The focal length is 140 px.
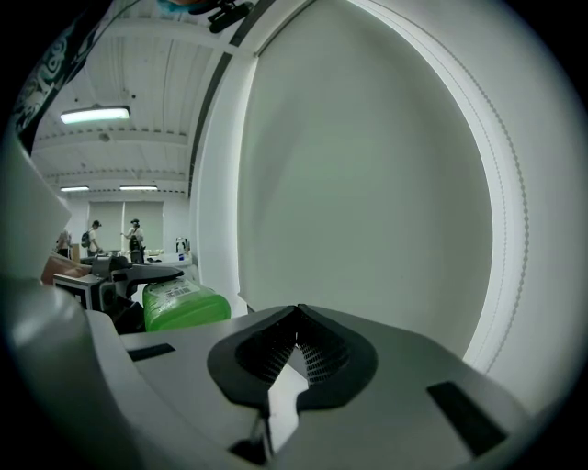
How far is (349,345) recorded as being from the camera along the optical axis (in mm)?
54

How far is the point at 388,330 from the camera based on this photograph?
0.197ft

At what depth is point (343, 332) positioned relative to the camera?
6.4 cm

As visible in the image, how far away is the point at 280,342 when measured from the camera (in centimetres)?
8.3

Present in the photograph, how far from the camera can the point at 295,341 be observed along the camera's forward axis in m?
0.10

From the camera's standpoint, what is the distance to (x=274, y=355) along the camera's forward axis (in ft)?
0.25

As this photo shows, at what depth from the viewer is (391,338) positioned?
53 millimetres
